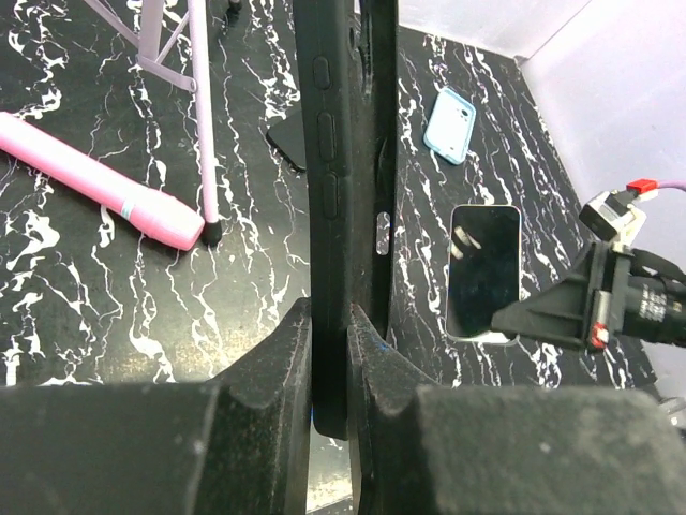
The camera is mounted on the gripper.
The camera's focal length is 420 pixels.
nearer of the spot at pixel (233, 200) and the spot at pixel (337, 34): the spot at pixel (337, 34)
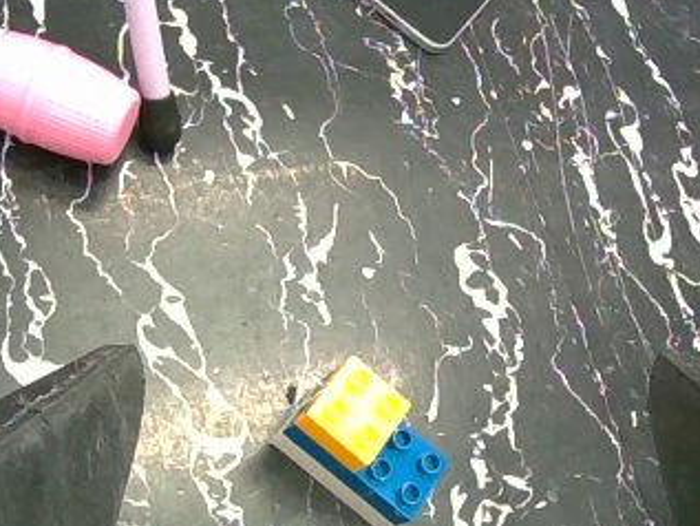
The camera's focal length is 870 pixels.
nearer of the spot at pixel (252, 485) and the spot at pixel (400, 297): the spot at pixel (252, 485)
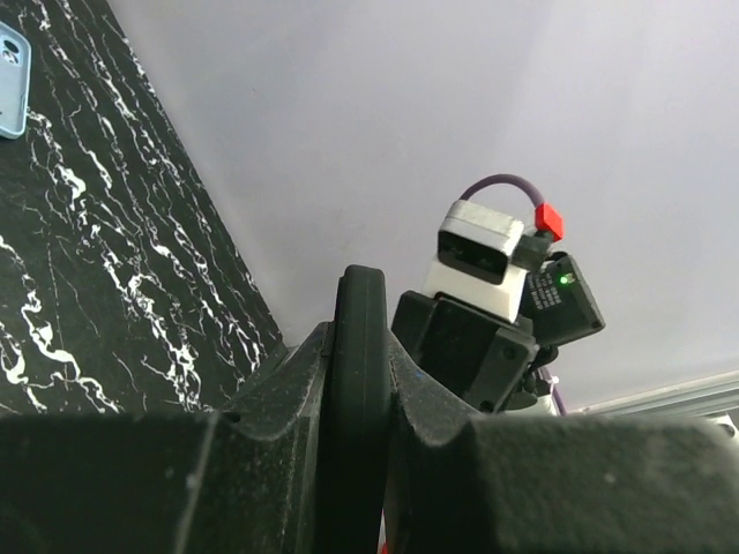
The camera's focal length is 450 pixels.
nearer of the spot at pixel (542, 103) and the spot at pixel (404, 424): the spot at pixel (404, 424)
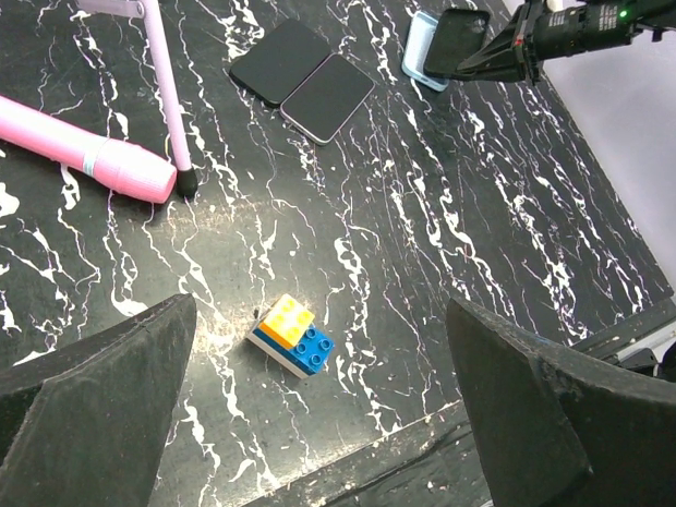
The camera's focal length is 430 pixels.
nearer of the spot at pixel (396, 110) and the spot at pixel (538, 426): the spot at pixel (538, 426)
